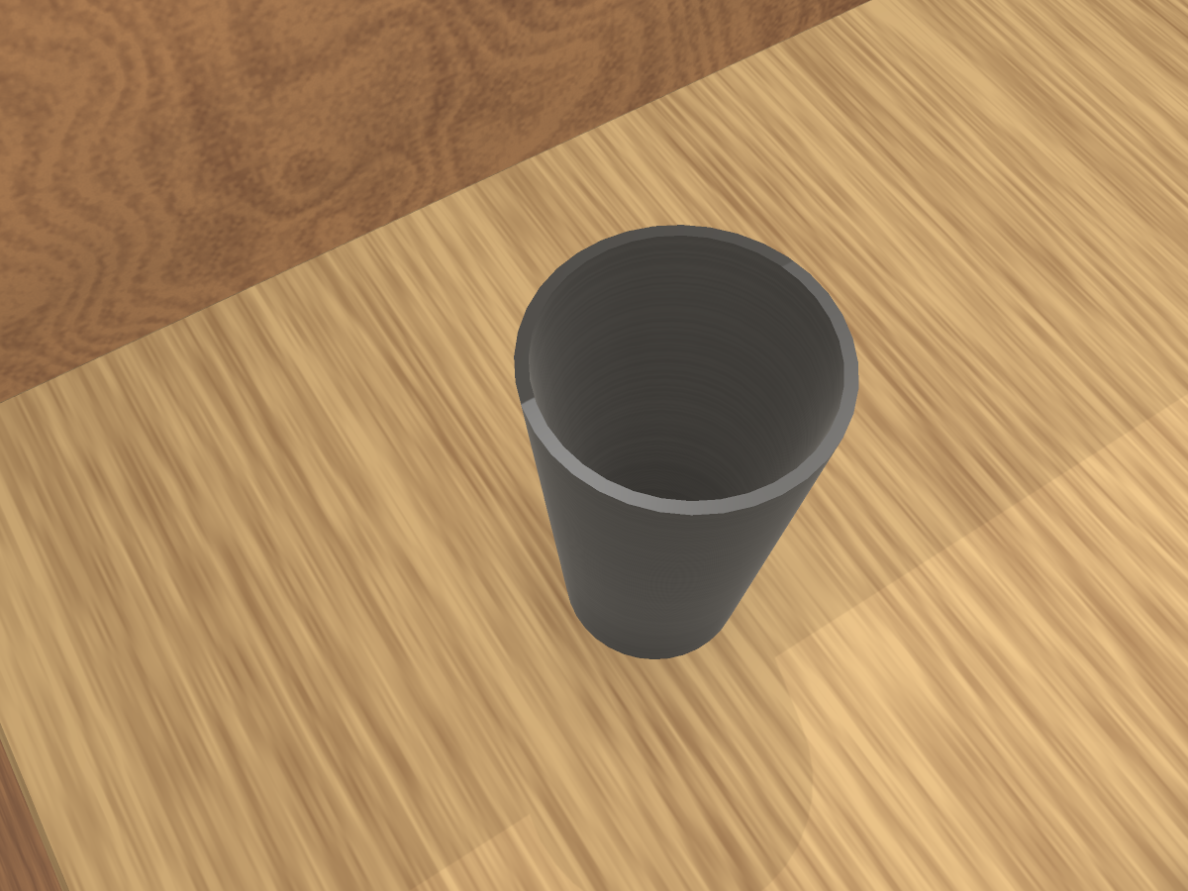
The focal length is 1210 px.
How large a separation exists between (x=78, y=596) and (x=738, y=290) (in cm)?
20.6

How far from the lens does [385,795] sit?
1.041 feet

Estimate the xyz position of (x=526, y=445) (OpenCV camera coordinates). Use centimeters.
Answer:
(-2.1, 0.0, 36.9)

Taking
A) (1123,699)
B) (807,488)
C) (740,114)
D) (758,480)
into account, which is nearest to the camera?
(807,488)

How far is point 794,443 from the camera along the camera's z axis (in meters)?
0.285

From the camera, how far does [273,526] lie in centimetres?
35.4

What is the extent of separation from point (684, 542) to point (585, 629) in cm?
10.1

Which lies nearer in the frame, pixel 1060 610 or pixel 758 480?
pixel 758 480

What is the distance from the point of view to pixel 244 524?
13.96 inches

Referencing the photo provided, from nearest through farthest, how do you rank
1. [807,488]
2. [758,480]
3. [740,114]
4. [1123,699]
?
1. [807,488]
2. [758,480]
3. [1123,699]
4. [740,114]

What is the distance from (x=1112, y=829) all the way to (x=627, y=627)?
138 millimetres

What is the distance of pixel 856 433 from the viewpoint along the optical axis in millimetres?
374

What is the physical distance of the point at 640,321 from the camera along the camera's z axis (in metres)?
0.288

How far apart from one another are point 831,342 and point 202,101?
0.745ft

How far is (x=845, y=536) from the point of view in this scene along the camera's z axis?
1.170 feet

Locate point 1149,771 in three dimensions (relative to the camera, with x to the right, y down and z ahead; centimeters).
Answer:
(14.9, 8.7, 32.4)

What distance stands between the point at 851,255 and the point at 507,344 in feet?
0.395

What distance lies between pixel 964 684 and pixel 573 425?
0.133 m

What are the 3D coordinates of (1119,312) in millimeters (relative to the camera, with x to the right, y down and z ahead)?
(173, -44, 398)

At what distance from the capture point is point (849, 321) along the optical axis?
394 mm

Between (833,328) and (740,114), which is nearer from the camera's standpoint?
(833,328)

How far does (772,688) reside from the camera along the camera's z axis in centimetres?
33.4
